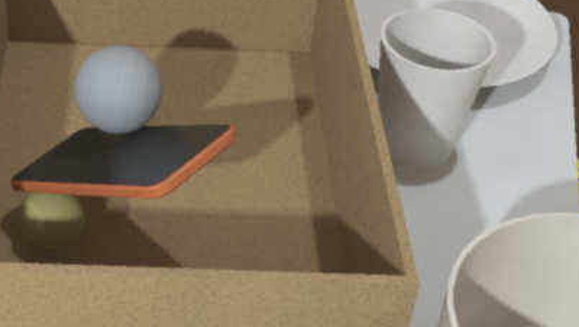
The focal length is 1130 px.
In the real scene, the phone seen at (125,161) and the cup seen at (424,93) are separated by 22.6 cm, point to point.
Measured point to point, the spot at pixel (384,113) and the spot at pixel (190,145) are 20.9 cm apart.
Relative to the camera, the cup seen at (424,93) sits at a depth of 79.3 cm.
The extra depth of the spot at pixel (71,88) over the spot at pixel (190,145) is 20.2 cm.
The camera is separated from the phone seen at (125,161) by 68.1 cm.
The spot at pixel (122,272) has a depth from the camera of 56.5 cm.
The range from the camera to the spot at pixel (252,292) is 57.9 cm.
